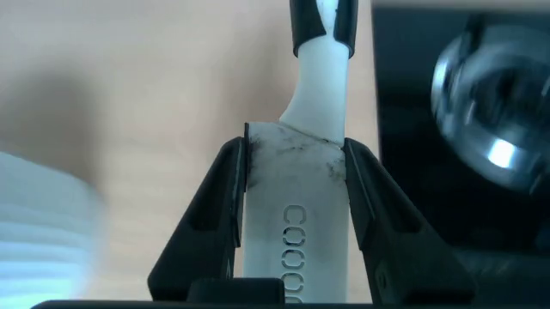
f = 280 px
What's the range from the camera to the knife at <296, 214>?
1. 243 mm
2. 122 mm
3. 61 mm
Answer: 2
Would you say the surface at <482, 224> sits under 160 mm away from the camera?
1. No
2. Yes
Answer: 1
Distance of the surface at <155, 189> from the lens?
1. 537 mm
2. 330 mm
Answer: 2
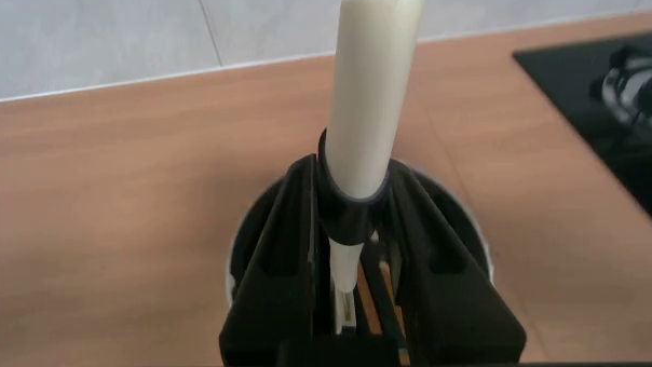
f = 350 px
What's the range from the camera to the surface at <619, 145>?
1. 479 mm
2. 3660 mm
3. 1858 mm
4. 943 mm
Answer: 1
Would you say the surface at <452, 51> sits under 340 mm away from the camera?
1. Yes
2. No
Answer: 2
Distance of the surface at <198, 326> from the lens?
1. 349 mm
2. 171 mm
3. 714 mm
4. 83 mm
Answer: 1
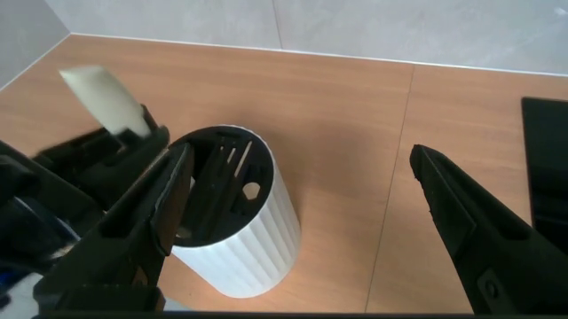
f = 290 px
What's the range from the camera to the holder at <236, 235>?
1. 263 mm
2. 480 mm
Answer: 1
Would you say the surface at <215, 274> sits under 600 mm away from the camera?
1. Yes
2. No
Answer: 1
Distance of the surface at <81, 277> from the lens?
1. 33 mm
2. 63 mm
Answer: 2
